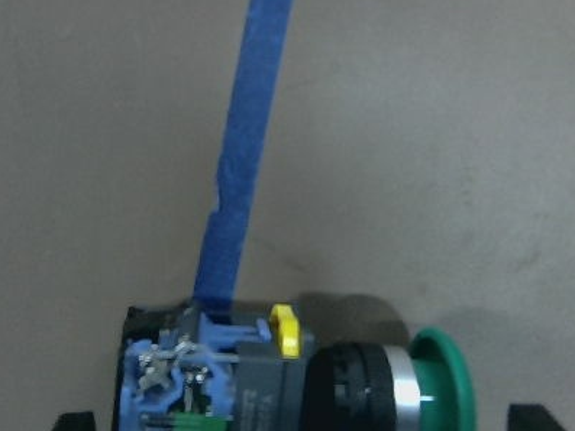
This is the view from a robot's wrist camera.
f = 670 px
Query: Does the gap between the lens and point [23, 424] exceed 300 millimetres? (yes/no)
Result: no
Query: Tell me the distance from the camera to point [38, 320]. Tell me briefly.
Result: 160 millimetres.
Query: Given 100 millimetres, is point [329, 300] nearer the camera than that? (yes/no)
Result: no
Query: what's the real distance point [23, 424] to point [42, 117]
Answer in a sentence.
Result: The distance is about 75 millimetres.
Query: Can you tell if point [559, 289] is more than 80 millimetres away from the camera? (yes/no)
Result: yes
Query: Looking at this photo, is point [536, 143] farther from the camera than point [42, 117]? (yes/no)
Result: yes
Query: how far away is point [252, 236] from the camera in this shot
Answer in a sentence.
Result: The depth is 167 millimetres.
